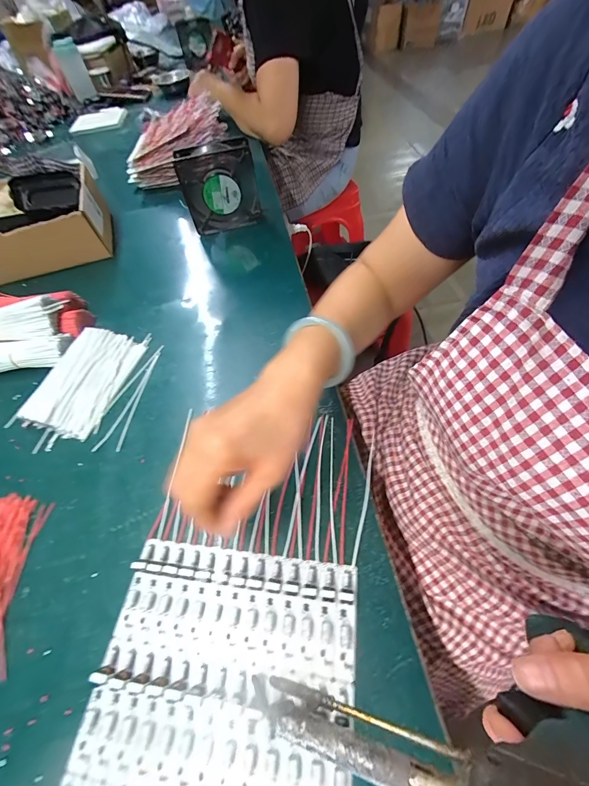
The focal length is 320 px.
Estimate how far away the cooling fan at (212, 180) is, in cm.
53.6
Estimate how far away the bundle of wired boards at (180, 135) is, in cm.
65.4
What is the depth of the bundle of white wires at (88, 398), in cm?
40.9
